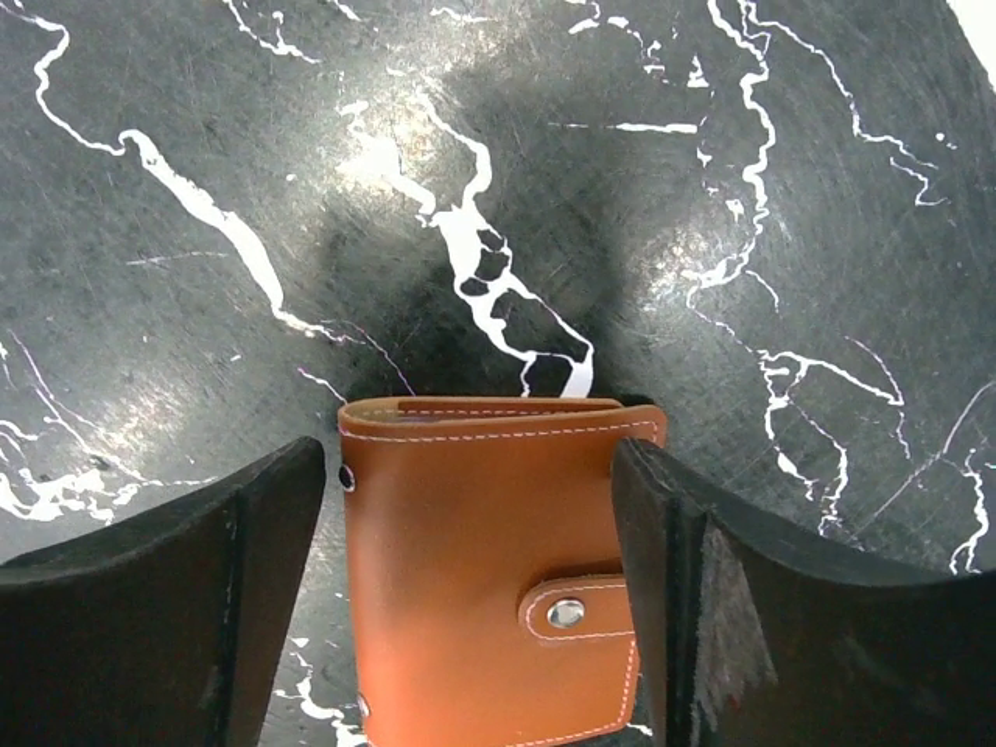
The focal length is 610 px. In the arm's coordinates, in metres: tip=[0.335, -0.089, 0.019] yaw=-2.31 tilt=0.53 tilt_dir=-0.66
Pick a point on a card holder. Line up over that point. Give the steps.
Card holder: pixel (492, 626)
Spot straight below the gripper: (465, 448)
Offset right in the picture: about 0.007 m
Offset up in the picture: about -0.046 m
Picture right, in the arm's axes = (cos(yaw), sin(yaw)) = (cos(-2.31), sin(-2.31)) = (-0.674, -0.739)
Picture up, in the arm's axes = (-sin(yaw), cos(yaw)) = (0.739, -0.674)
Move = offset right * picture right + offset up * picture up = 0.007 * (-0.674, -0.739) + (-0.046) * (0.739, -0.674) = (-0.039, 0.026) m
New position = tip + move = (0.335, -0.089) + (-0.039, 0.026) = (0.296, -0.063) m
Length of the move = sqrt((-0.039)^2 + 0.026^2) = 0.047 m
Already lined up (within 0.02 m)? 0.047 >= 0.02, so no
